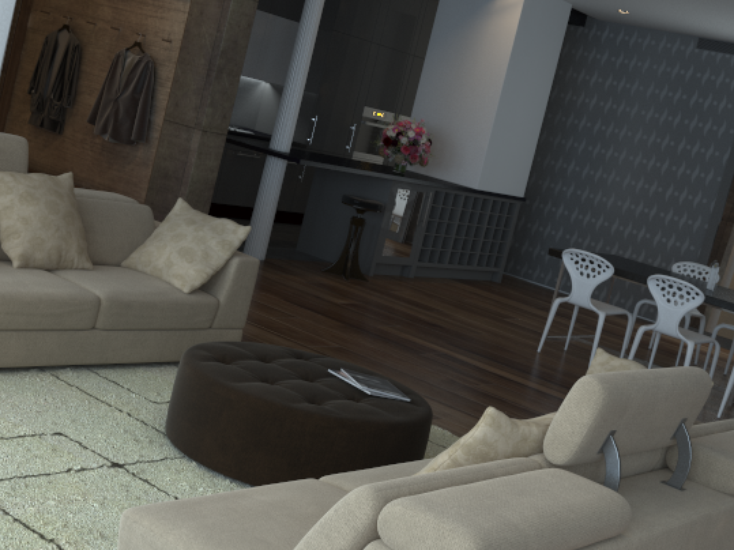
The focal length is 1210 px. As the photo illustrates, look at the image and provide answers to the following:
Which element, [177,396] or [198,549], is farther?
[177,396]

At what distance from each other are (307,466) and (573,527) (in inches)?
71.4

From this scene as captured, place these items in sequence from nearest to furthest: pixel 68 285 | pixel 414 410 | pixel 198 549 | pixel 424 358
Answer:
pixel 198 549, pixel 414 410, pixel 68 285, pixel 424 358

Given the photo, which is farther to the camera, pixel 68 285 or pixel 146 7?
pixel 146 7

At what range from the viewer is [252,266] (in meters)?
6.20

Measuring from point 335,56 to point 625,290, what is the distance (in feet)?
13.2

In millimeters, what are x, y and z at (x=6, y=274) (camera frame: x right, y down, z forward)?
(-1583, -5, 5329)

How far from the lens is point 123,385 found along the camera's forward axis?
543cm

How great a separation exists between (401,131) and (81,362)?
6.38 m

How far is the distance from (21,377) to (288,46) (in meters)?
8.47

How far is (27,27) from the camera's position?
398 inches

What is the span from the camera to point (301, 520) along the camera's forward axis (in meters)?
3.22

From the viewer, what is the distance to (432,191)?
1132 centimetres

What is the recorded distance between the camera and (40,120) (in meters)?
9.85

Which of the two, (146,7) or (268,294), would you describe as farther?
(146,7)

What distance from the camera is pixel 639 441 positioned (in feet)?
11.5

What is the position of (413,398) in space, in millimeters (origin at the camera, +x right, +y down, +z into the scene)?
(192, 508, 5049)

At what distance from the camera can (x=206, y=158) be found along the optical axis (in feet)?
29.0

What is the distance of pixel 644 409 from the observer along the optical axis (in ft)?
11.1

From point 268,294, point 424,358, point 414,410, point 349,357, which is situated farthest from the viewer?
point 268,294

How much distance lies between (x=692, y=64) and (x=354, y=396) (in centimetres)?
873

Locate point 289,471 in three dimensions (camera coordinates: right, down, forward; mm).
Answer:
(-283, 715, 4469)

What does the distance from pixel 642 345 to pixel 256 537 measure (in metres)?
8.20
